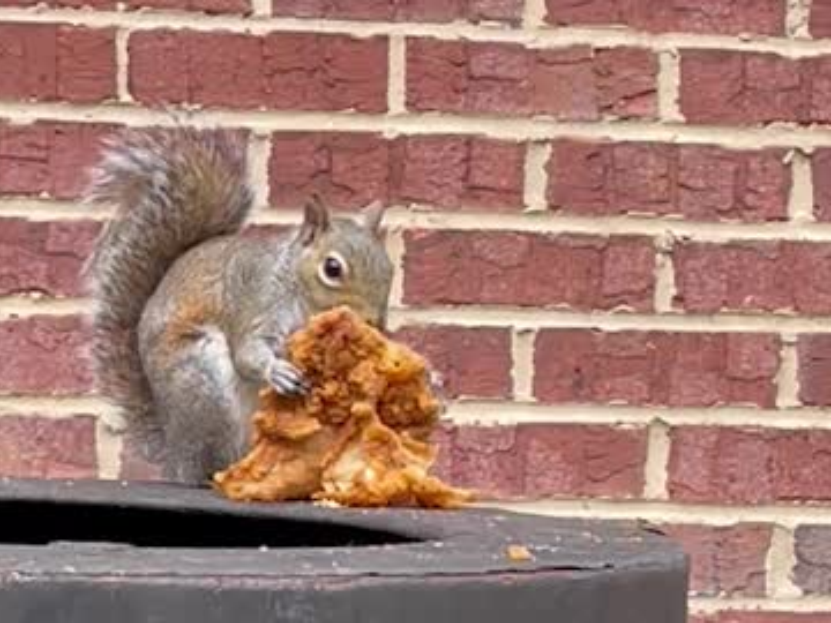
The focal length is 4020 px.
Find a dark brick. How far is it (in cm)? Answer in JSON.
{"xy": [527, 271], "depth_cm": 303.1}
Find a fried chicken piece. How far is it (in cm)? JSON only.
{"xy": [345, 425], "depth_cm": 223.3}
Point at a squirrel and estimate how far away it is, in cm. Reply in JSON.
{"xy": [208, 291], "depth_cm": 257.9}
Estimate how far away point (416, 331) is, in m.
3.00
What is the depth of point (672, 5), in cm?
306.5
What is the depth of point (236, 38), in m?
3.00
